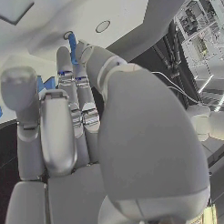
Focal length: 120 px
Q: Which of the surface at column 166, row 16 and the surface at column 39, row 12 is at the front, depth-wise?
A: surface at column 39, row 12
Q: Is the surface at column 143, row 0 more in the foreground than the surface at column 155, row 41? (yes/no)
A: Yes.
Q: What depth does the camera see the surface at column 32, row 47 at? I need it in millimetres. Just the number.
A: 103
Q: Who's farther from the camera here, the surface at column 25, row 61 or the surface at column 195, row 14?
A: surface at column 195, row 14
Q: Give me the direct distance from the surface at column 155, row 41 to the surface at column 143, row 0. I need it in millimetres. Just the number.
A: 449
